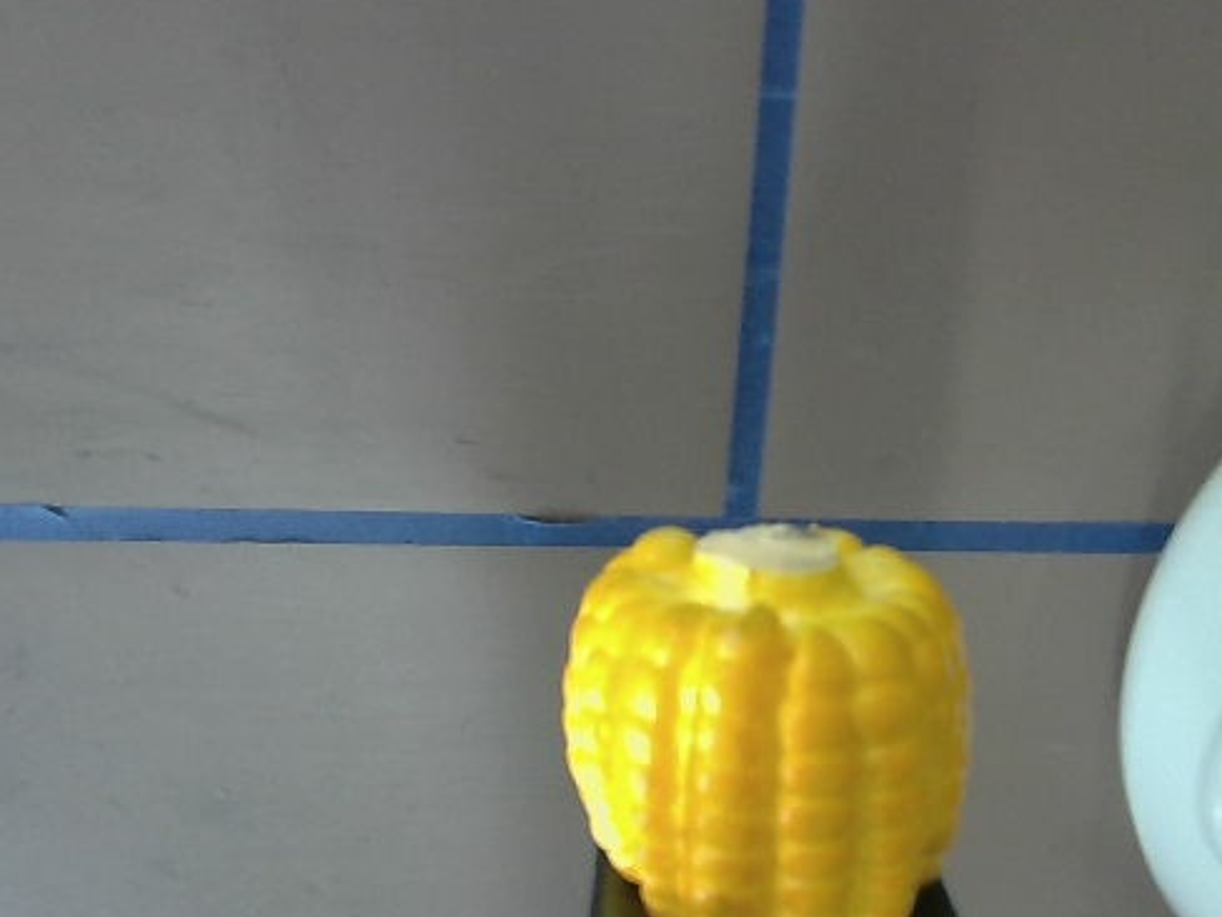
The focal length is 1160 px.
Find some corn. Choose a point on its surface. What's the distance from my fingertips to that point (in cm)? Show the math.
Where the fingertips would meet: at (757, 903), depth ≈ 16.0 cm
Corn: at (765, 715), depth ≈ 12.0 cm
Forward = object depth − fingertip depth = 12.0 − 16.0 = -4.0 cm
Right of the fingertips ≈ -0.2 cm
Down from the fingertips ≈ -3.4 cm
Straight-line distance = √(forward² + right² + down²) = √((-4.0)² + (-0.2)² + (-3.4)²) = 5.3 cm
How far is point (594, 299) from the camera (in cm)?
30.9
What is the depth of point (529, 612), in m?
0.338
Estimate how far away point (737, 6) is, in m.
0.287
